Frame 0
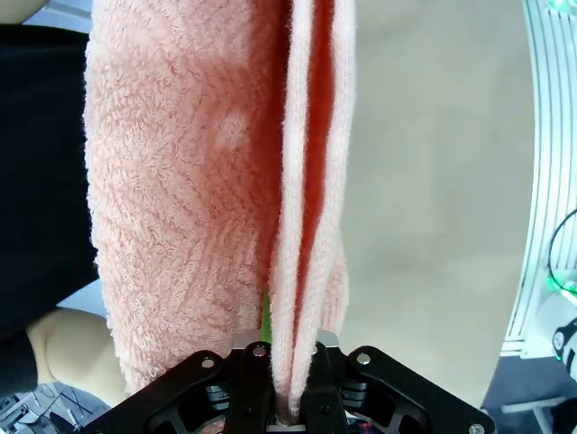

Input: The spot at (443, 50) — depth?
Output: 42.6 centimeters
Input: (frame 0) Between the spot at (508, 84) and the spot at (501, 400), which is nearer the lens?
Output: the spot at (508, 84)
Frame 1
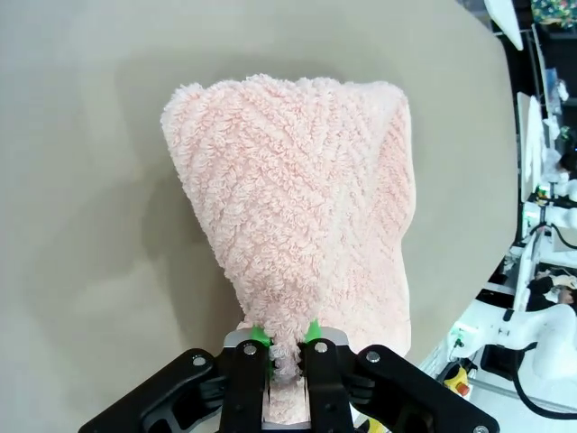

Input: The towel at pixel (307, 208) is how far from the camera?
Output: 12.5 centimeters
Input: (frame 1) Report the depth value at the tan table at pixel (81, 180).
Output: 15.1 centimeters
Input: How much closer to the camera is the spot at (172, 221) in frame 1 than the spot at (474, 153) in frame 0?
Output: 26.4 centimeters
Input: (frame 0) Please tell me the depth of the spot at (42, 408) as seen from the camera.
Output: 278.2 centimeters
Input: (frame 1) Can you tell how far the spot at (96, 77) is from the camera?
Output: 14.7 centimeters
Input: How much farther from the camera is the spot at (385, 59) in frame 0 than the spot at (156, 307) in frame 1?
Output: 26.8 centimeters
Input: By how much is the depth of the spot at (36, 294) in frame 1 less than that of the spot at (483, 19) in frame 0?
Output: 25.3 centimeters
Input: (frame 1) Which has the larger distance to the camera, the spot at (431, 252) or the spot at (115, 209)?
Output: the spot at (431, 252)
